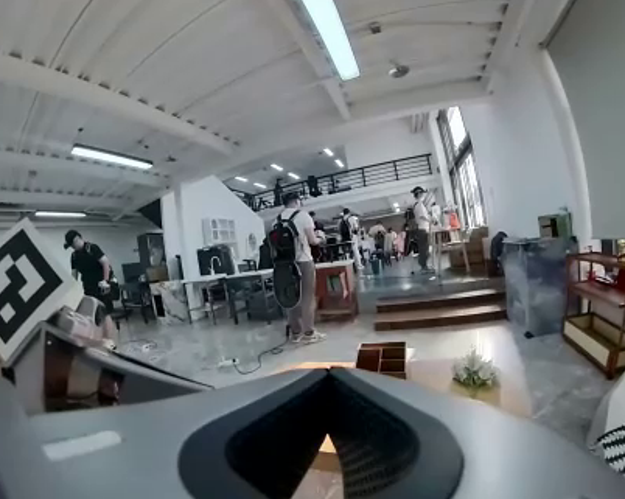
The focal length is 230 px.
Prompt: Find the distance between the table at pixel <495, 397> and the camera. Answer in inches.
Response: roughly 20.1in

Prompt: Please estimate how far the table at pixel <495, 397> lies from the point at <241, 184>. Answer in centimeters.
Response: roughly 510.6cm

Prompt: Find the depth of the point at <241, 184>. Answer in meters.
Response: roughly 4.806m

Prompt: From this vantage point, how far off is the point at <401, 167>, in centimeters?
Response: roughly 429.2cm

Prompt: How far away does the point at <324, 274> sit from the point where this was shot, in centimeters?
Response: roughly 299.1cm

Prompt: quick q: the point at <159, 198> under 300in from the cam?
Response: yep

